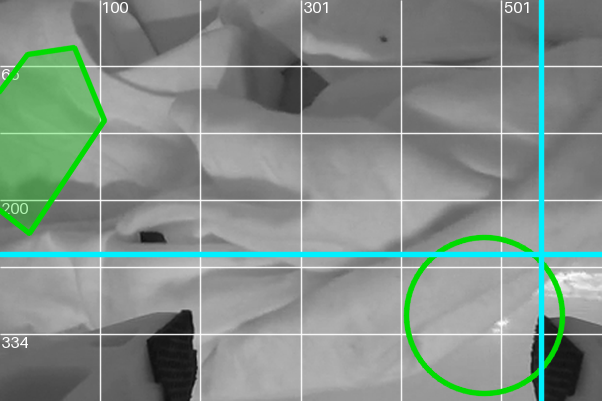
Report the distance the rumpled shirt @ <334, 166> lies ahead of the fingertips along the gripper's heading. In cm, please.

Roughly 5.7 cm

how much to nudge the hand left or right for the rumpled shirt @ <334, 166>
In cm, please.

Left: 0.8 cm

